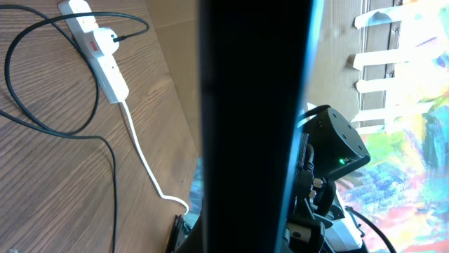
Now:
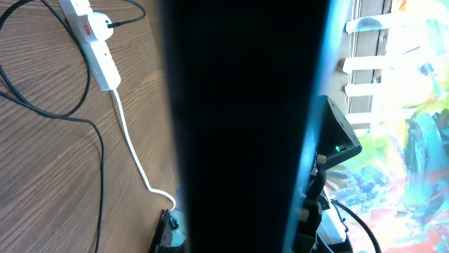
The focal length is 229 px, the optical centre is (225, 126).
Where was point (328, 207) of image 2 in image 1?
[342, 216]
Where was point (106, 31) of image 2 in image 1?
[112, 46]
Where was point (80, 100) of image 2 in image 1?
[90, 114]
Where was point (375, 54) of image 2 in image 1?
[387, 48]
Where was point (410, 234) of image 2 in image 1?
[432, 231]
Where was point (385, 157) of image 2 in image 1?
[402, 153]
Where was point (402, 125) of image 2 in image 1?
[419, 120]
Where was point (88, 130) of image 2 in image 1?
[99, 144]
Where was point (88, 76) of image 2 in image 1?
[97, 91]
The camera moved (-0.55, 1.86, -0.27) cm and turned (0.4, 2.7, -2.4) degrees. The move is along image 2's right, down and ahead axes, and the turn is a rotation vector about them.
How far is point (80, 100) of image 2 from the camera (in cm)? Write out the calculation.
In image 1: (90, 114)
Lens distortion: small
Without the rotation = (90, 114) rotated by (-0.4, -2.7, 2.4) degrees = (76, 109)
Disparity in y = 109 − 100 = 9 px, too small to triangulate
Depth by eye ≈ 42.7 cm
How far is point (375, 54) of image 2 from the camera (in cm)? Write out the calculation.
In image 1: (387, 48)
Lens distortion: small
Without the rotation = (387, 48) rotated by (-0.4, -2.7, 2.4) degrees = (374, 59)
Disparity in y = 59 − 54 = 5 px, too small to triangulate
Depth by eye ≈ 88.2 cm
